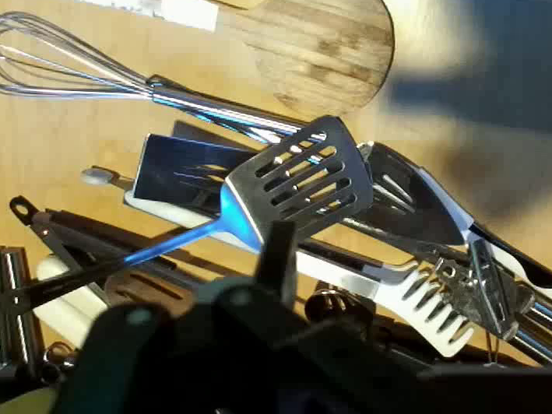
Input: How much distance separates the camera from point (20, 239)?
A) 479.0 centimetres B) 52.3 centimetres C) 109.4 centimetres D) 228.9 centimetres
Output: B
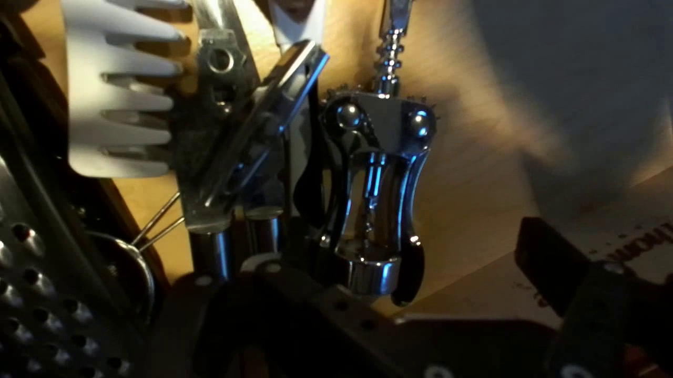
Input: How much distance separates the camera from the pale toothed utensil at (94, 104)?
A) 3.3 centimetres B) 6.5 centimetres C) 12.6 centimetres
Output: C
